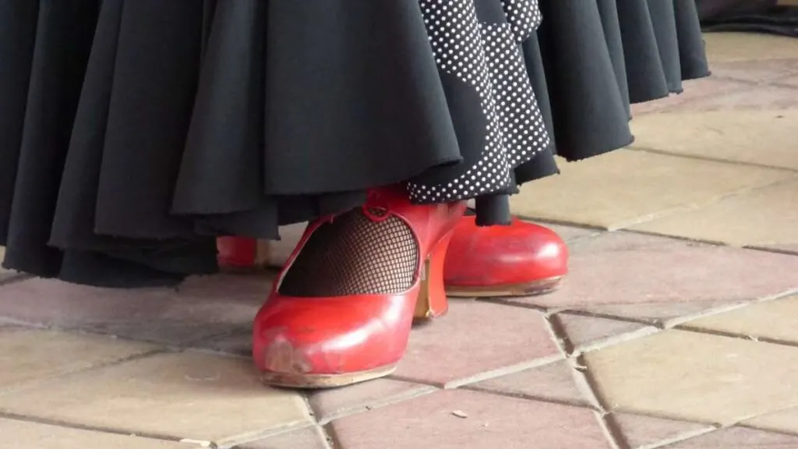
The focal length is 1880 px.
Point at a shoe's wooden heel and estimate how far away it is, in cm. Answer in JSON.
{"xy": [432, 284], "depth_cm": 118.5}
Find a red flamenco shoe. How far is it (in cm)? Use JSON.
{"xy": [365, 312], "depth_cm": 110.0}
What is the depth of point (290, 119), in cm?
104.3
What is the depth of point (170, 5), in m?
1.068
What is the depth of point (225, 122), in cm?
104.9
